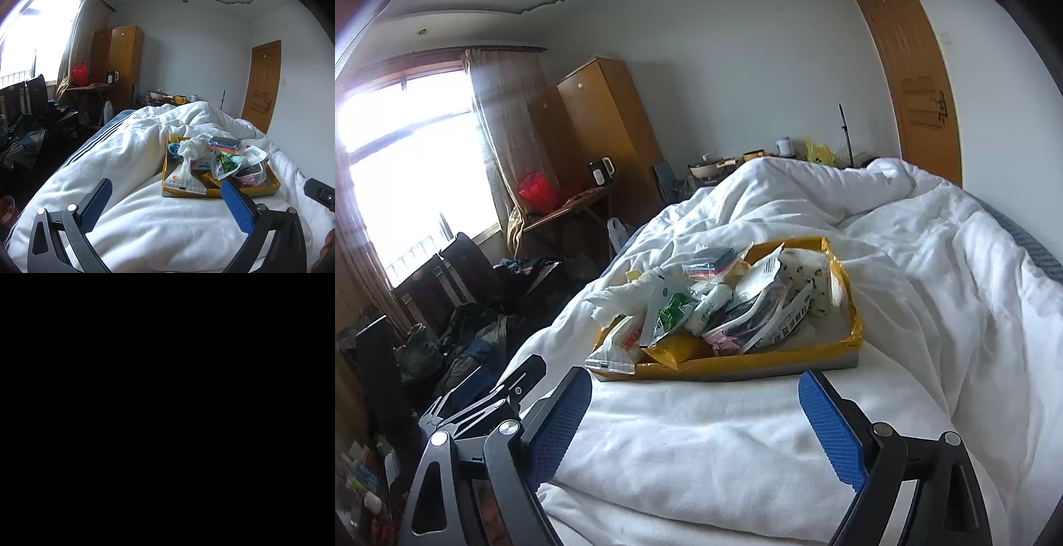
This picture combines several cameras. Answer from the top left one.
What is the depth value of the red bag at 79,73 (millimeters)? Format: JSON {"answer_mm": 1350}
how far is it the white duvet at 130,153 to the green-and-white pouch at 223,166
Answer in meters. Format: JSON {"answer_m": 0.20}
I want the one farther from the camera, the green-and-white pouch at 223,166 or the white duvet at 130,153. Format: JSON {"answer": "white duvet"}
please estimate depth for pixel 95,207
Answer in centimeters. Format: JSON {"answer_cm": 7}
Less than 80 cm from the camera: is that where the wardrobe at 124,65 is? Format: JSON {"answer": false}
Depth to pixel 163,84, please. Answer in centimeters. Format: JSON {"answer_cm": 247}
